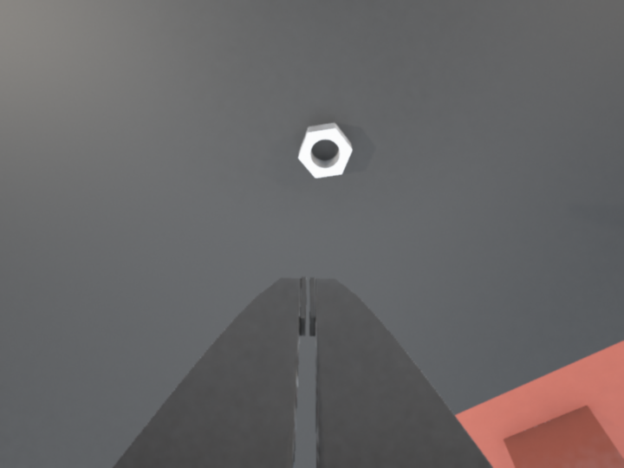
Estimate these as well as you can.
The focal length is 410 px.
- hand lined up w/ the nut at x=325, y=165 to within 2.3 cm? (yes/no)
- yes
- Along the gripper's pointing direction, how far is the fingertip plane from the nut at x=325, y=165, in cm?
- 12.1 cm
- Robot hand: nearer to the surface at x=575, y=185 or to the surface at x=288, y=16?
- the surface at x=288, y=16
